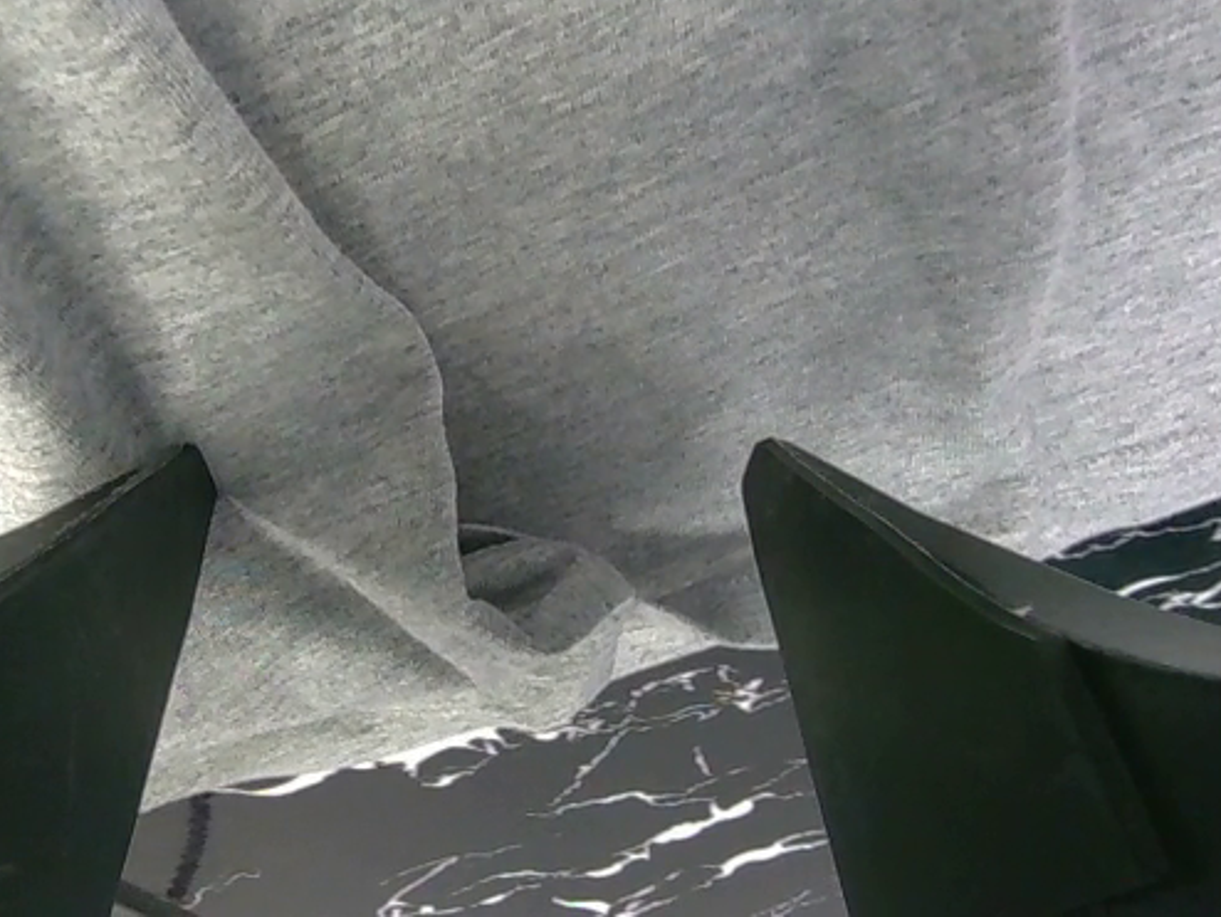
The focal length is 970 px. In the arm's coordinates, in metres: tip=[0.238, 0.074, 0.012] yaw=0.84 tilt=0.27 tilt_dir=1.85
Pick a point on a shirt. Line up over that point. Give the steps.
Shirt: pixel (493, 549)
Spot straight below the gripper: (465, 460)
Gap right in the picture ≈ 0.004 m
Gap up in the picture ≈ -0.018 m
Picture right, in the arm's axes = (cos(yaw), sin(yaw)) = (cos(0.84), sin(0.84)) = (0.667, 0.745)
Picture up, in the arm's axes = (-sin(yaw), cos(yaw)) = (-0.745, 0.667)
Move = gap right × picture right + gap up × picture up = 0.004 × (0.667, 0.745) + (-0.018) × (-0.745, 0.667) = (0.016, -0.009) m
Target = tip + move = (0.238, 0.074) + (0.016, -0.009) = (0.254, 0.065) m
Length of the move = √(0.016² + (-0.009)²) = 0.018 m
Lined up before moving (within 0.02 m)? 0.018 < 0.02, so yes
